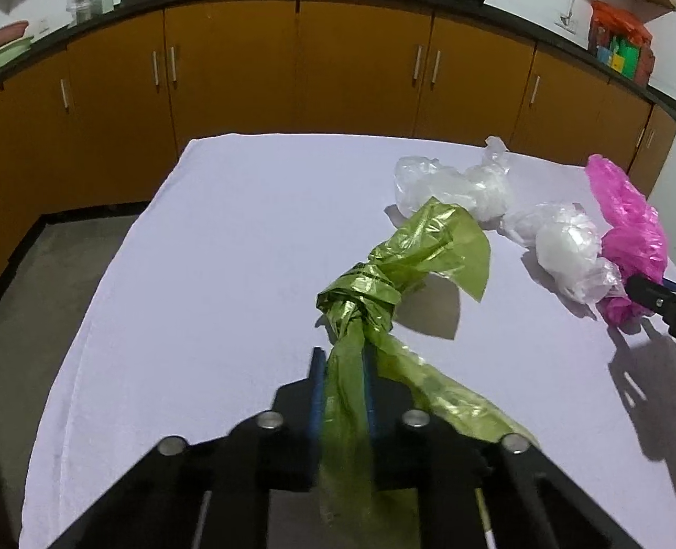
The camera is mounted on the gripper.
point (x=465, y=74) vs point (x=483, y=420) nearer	Point (x=483, y=420).
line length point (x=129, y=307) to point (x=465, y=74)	1032 mm.
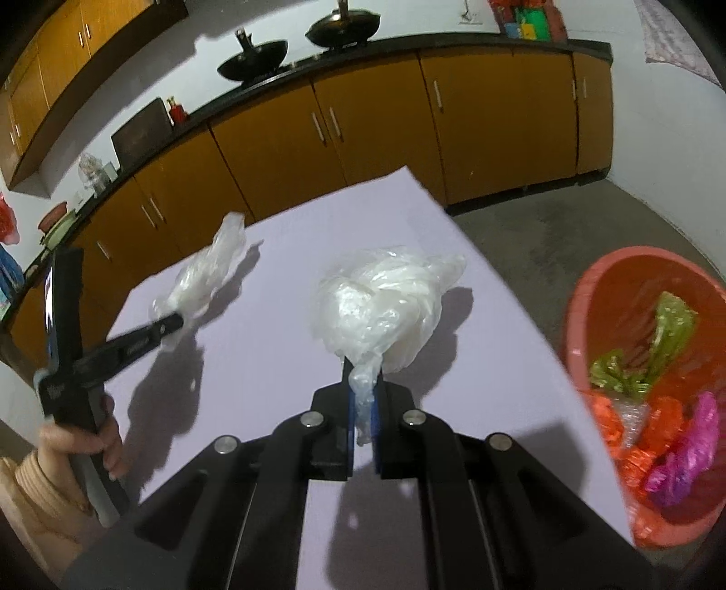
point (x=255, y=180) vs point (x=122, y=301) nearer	Point (x=255, y=180).
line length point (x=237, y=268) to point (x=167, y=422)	206 mm.
